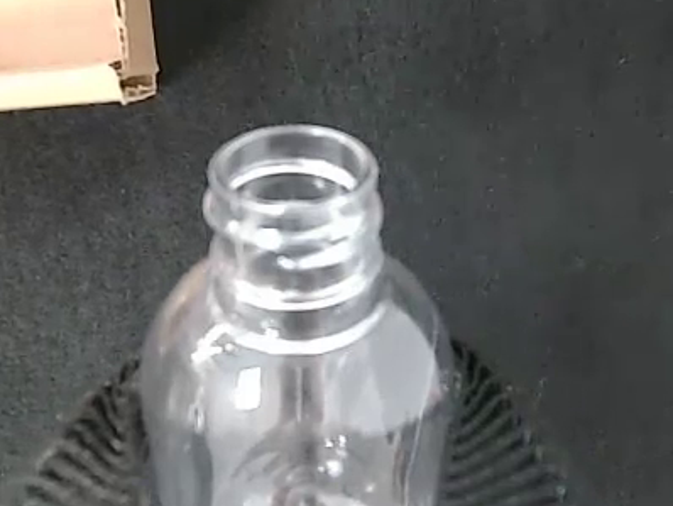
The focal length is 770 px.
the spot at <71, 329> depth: 8.5 in
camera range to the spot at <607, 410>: 9.3 in
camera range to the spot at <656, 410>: 9.3 in
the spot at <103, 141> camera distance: 8.0 in
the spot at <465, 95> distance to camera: 8.2 in
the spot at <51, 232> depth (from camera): 8.2 in
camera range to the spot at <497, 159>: 8.4 in
